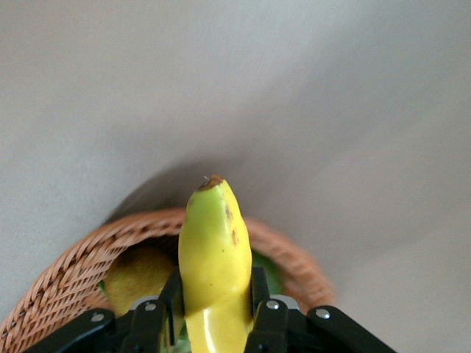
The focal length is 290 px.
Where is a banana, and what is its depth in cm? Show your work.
Location: (214, 257)
Endpoints: (179, 264), (252, 264)
Size in pixels = 252 - 179 = 73 px
Real size ≈ 3.6 cm
Distance = focal length * real size / size in pixels = 290 * 3.6 / 73 = 14.3 cm
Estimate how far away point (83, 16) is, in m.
0.207
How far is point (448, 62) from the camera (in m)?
0.235
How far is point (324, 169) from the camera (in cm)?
25.6
